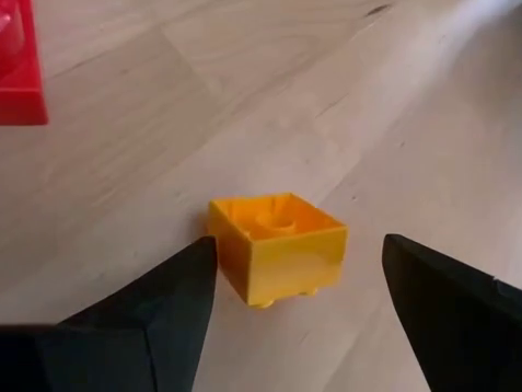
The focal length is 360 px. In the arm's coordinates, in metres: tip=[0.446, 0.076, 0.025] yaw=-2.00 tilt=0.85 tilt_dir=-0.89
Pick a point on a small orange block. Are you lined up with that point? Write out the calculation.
Small orange block: pixel (280, 239)
Going straight down, the gripper lands at: (292, 254)
Gap right in the picture ≈ -0.009 m
Gap up in the picture ≈ 0.003 m
Picture right, in the arm's axes = (cos(yaw), sin(yaw)) = (cos(-2.00), sin(-2.00)) = (-0.416, -0.909)
Picture up, in the arm's axes = (-sin(yaw), cos(yaw)) = (0.909, -0.416)
Move = gap right * picture right + gap up * picture up = -0.009 * (-0.416, -0.909) + 0.003 * (0.909, -0.416) = (0.006, 0.007) m
Target = tip + move = (0.446, 0.076) + (0.006, 0.007) = (0.452, 0.083) m
Distance to move = sqrt(0.006^2 + 0.007^2) = 0.009 m
Lined up (within 0.02 m)? 0.009 < 0.02, so yes
